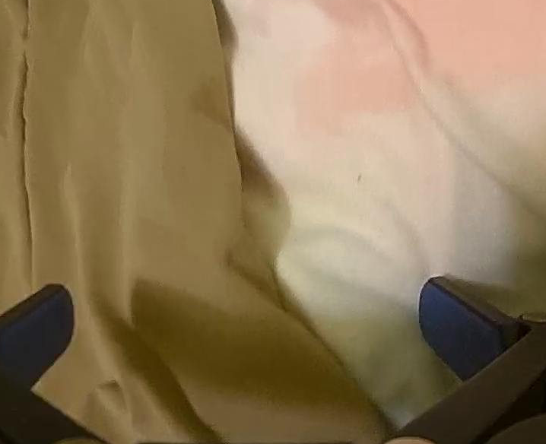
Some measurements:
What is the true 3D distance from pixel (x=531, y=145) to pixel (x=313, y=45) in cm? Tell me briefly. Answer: Pixel (x=531, y=145) and pixel (x=313, y=45) sit about 8.5 cm from each other.
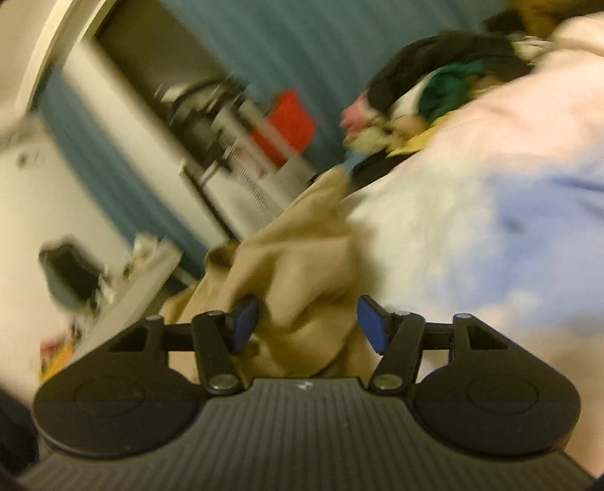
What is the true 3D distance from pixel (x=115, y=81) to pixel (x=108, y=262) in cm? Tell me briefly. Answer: Pixel (x=115, y=81) and pixel (x=108, y=262) sit about 118.6 cm from each other.
